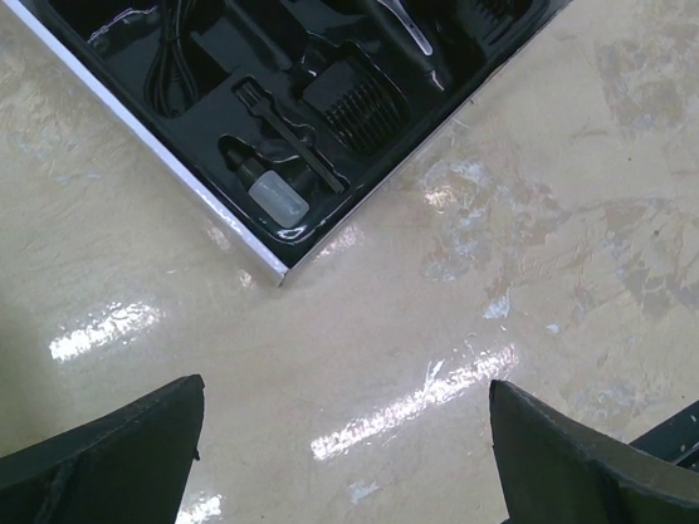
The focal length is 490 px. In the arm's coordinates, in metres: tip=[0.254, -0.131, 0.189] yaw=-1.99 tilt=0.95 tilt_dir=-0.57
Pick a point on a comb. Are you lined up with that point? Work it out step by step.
Comb: at (363, 107)
Going straight down, the gripper lands at: (298, 368)
Offset right in the picture ≈ 0.033 m
Offset up in the picture ≈ 0.157 m
Picture right, in the arm's axes = (cos(yaw), sin(yaw)) = (cos(-1.99), sin(-1.99)) = (-0.407, -0.913)
Picture up, in the arm's axes = (-sin(yaw), cos(yaw)) = (0.913, -0.407)
Move = offset right × picture right + offset up × picture up = 0.033 × (-0.407, -0.913) + 0.157 × (0.913, -0.407) = (0.130, -0.094) m
Goal = tip + move = (0.254, -0.131) + (0.130, -0.094) = (0.384, -0.225) m
Distance to move = √(0.130² + (-0.094)²) = 0.160 m
Lined up (within 0.02 m)? 0.160 ≥ 0.02, so no
